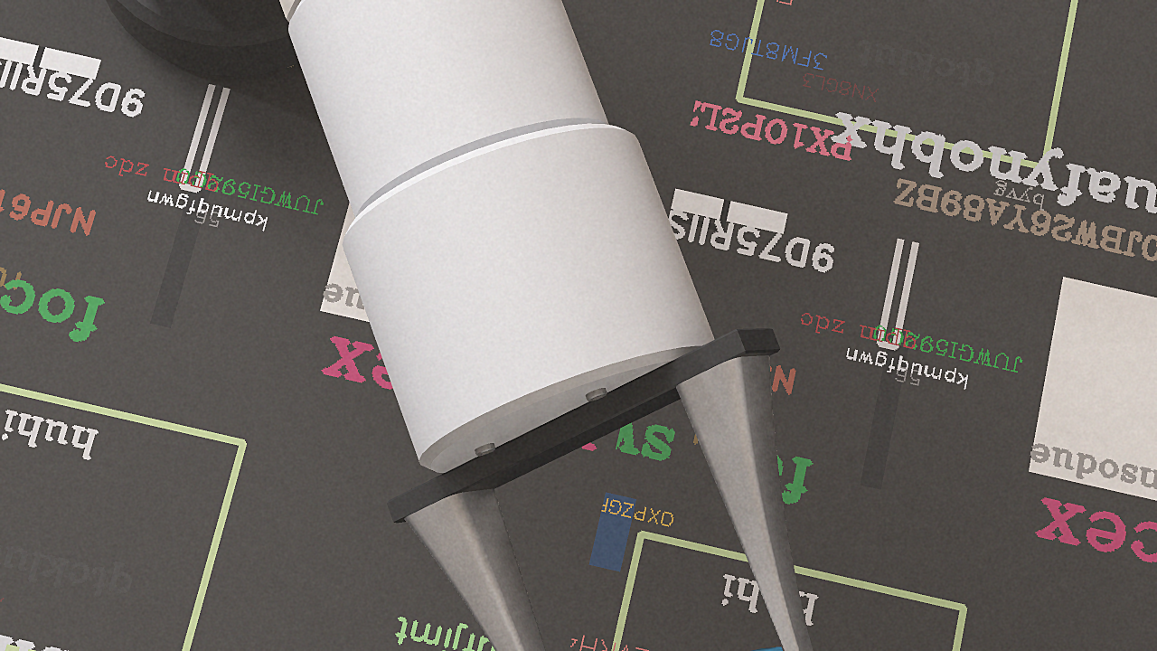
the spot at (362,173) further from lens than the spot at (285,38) No
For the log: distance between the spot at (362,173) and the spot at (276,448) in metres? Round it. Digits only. 0.35
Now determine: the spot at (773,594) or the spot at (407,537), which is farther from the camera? spot at (407,537)
